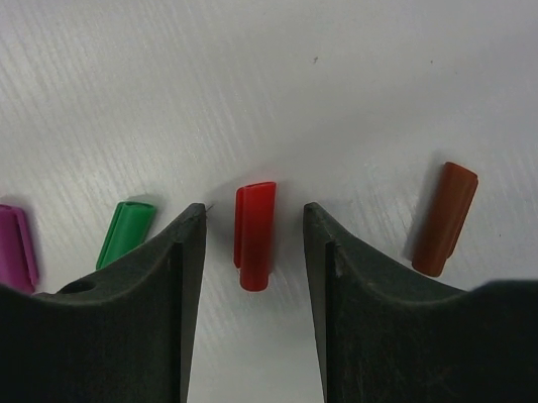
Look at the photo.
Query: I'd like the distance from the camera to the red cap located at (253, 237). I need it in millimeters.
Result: 147 millimeters
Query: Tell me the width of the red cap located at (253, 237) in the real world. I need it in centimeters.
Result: 1.5 centimeters
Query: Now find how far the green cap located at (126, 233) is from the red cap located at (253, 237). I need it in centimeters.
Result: 4.8 centimeters
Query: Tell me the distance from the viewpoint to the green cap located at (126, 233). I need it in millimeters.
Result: 148 millimeters
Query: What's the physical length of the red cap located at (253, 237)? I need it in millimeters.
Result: 41 millimeters
